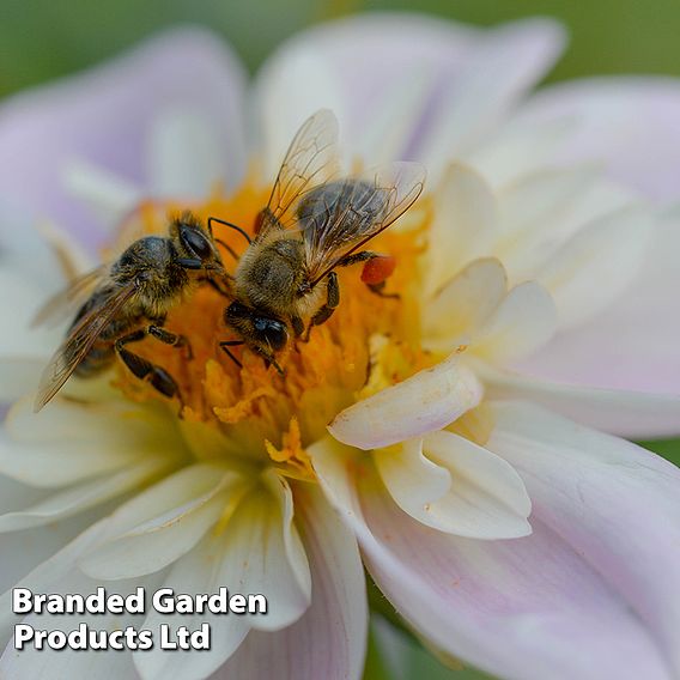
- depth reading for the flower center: 9 cm.
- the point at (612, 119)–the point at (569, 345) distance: 2 cm.
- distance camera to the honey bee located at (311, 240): 9 cm.
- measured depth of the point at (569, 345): 10 cm.
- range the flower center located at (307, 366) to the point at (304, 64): 3 cm.
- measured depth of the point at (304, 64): 11 cm.
